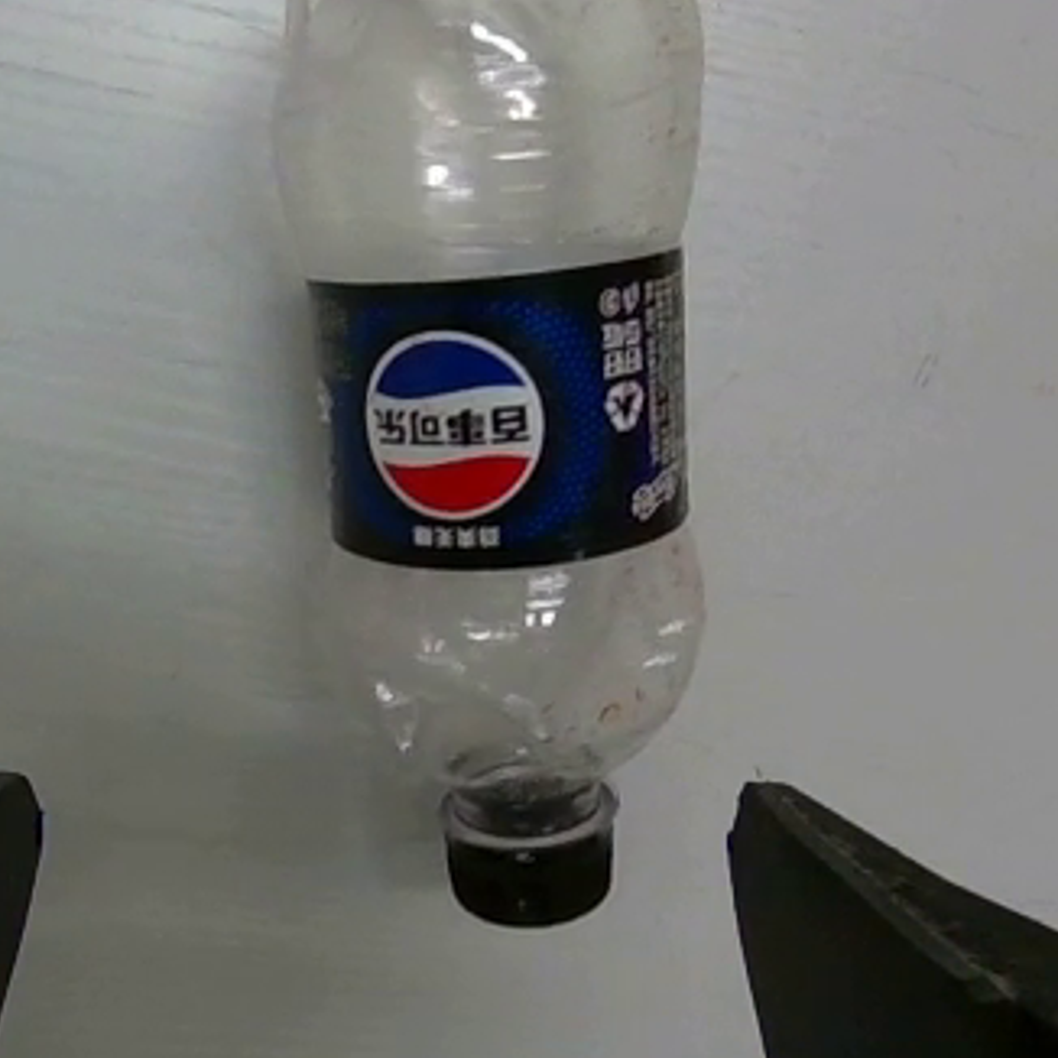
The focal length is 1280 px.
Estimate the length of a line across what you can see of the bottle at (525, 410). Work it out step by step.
Actual size: about 5.2 cm
Edge pixels: (322, 410), (683, 410)
Apparent size = 683 - 322 = 361 px
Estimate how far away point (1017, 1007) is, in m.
0.080
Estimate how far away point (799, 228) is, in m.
0.227
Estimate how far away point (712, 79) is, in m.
0.217
